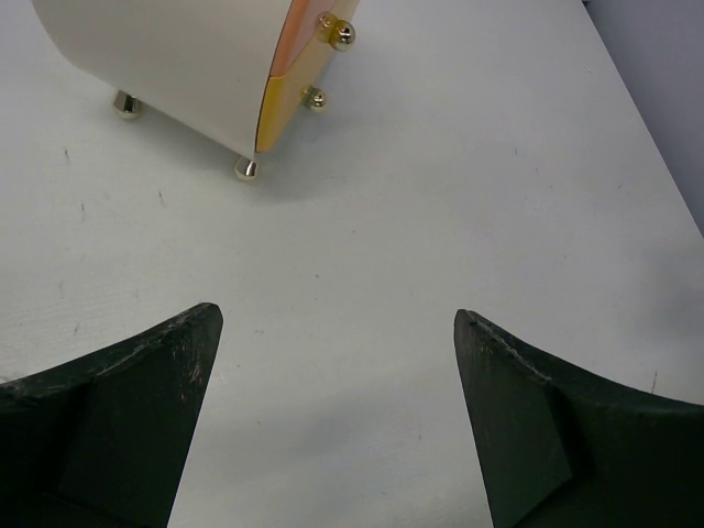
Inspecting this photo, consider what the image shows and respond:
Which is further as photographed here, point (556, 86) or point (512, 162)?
point (556, 86)

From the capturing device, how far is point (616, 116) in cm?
66.9

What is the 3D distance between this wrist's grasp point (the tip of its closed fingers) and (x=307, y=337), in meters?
0.253

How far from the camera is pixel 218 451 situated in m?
0.342

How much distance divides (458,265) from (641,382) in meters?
0.269

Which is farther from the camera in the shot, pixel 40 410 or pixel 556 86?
pixel 556 86

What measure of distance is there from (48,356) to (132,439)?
0.296 meters

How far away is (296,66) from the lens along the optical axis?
278 mm

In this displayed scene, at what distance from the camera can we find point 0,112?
0.370 metres

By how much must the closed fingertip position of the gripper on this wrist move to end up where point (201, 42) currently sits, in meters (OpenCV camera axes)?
(-0.082, -0.149, 0.102)

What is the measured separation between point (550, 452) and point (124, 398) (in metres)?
0.085

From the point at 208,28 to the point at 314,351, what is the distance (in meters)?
0.264

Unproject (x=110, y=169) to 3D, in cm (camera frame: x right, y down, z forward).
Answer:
(-21.7, -8.8, 38.5)

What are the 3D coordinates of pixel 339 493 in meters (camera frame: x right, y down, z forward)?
(-0.011, 0.189, 0.361)

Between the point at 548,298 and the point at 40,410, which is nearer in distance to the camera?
the point at 40,410

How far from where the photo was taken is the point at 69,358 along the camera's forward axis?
32.9 cm

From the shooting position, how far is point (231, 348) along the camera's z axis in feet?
1.217

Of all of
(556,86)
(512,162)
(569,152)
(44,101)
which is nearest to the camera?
(44,101)

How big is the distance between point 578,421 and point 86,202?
41.0cm

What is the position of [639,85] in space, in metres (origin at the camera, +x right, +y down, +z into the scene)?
(0.483, -0.307, 0.717)

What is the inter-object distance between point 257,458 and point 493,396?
293 millimetres

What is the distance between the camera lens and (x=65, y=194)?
366 millimetres

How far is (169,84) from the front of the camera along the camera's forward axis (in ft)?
0.953

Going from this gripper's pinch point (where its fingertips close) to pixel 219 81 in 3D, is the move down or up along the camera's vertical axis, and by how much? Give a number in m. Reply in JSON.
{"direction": "up", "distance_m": 0.135}

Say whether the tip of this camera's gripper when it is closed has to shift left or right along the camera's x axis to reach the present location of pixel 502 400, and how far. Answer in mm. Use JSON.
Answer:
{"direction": "right", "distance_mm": 42}

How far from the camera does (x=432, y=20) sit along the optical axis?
599 mm

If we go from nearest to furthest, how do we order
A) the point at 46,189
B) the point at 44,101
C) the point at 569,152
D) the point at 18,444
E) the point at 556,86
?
the point at 18,444, the point at 46,189, the point at 44,101, the point at 569,152, the point at 556,86
